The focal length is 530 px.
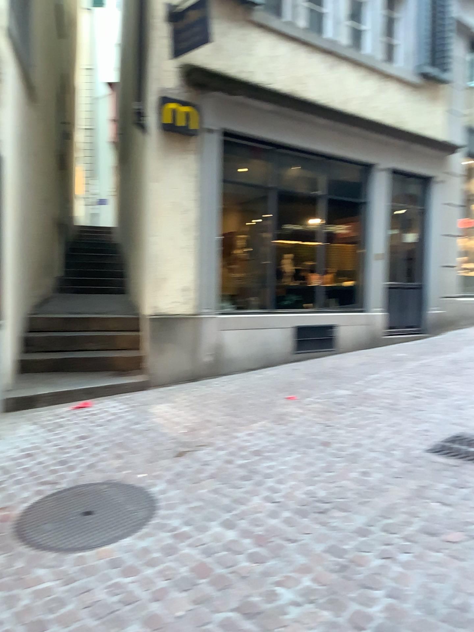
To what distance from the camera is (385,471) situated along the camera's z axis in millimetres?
3135

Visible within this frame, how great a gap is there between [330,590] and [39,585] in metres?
1.19

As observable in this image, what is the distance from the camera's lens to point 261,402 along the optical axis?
4613mm

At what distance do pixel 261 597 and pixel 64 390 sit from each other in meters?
3.31

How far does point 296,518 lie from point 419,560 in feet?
2.06

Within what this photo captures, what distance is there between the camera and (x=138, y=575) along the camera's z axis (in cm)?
222

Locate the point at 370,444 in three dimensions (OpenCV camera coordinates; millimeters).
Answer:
(912, 919, 3572)

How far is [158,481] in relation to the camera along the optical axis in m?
3.11

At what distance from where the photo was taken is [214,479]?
3113 mm

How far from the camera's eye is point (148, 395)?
4.91m

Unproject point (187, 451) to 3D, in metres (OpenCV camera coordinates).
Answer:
(-0.33, 0.96, 3.54)

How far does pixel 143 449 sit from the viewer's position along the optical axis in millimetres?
3604

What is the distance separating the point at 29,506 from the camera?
2.84m

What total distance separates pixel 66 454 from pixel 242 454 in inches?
46.4

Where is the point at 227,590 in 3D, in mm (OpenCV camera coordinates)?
(-35, 1123, 2102)

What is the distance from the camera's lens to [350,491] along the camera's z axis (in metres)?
2.89

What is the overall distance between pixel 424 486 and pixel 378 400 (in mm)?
1668
